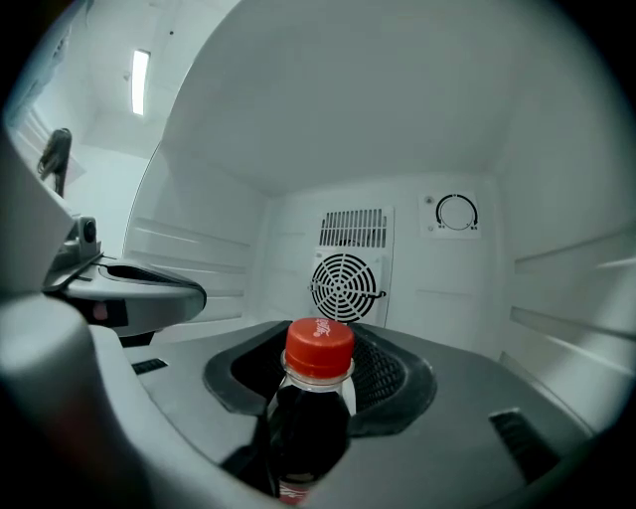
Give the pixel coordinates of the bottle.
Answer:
(306, 423)

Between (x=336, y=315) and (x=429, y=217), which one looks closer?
(x=429, y=217)

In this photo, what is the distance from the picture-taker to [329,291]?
194 millimetres

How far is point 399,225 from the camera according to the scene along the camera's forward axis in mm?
166

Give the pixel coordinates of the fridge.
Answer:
(398,108)

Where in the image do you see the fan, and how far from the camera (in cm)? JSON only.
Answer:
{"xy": [344, 286], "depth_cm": 18.6}

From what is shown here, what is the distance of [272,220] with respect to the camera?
279 mm

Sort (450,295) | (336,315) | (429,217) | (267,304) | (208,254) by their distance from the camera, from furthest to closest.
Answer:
(267,304)
(208,254)
(336,315)
(429,217)
(450,295)

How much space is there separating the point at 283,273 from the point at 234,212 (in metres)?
0.138

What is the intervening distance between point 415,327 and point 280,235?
0.244 meters

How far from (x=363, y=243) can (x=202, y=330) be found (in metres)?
0.301

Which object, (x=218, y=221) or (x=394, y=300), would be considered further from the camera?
(x=218, y=221)

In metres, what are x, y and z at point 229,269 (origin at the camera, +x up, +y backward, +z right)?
(-0.042, -0.240, -0.164)

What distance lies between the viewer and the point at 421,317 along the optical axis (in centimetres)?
13.5

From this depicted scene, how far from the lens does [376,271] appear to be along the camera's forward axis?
0.170 meters

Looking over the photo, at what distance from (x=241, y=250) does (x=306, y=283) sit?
14.1 centimetres

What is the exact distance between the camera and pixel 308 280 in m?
0.214

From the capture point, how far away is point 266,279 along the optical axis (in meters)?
0.261

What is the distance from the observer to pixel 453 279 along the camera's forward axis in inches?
4.95

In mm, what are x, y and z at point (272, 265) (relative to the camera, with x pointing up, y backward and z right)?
(-35, -260, -87)
